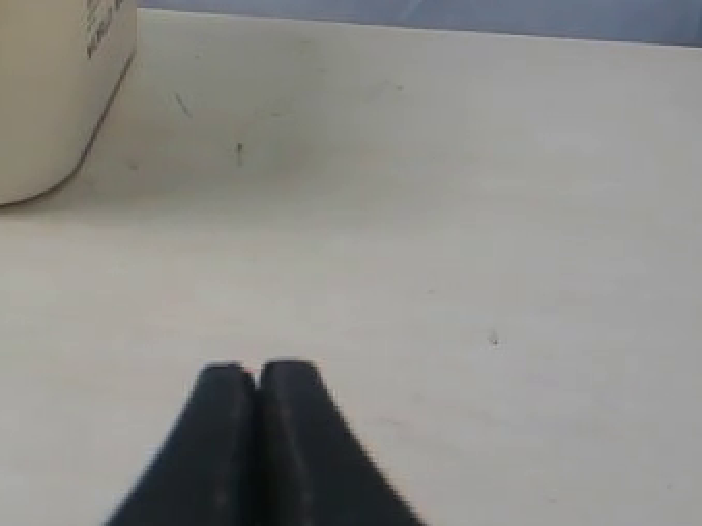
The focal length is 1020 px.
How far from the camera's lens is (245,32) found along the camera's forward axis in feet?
2.14

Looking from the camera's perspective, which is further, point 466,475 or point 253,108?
point 253,108

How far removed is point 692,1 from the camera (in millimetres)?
777

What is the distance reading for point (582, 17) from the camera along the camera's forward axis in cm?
79.1

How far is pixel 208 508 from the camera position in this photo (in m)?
0.09

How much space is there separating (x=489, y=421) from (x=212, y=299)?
0.406 ft

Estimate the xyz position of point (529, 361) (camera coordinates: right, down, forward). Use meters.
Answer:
(0.069, 0.038, 0.415)

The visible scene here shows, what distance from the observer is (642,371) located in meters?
0.42

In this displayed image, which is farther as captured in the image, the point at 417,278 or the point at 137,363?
the point at 417,278

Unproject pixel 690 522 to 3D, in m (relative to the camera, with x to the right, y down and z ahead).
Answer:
(0.110, 0.084, 0.359)

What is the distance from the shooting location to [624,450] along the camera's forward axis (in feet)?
1.25

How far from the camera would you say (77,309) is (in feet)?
1.37

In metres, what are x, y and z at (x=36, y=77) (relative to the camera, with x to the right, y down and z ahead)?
(-0.140, -0.082, 0.439)

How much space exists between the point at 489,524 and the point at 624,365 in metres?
0.10

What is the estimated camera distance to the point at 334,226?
480 mm

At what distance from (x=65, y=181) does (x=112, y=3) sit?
104 millimetres

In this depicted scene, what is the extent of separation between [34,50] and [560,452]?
26.9 centimetres

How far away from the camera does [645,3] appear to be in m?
0.78

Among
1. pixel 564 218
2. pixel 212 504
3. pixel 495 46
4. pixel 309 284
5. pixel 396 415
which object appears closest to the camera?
pixel 212 504

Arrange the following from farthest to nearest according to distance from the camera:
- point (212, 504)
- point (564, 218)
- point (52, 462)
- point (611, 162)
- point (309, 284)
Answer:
point (611, 162), point (564, 218), point (309, 284), point (52, 462), point (212, 504)

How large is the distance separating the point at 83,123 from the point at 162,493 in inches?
17.18

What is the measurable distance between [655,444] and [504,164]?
19.2cm

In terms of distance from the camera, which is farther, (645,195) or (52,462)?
(645,195)
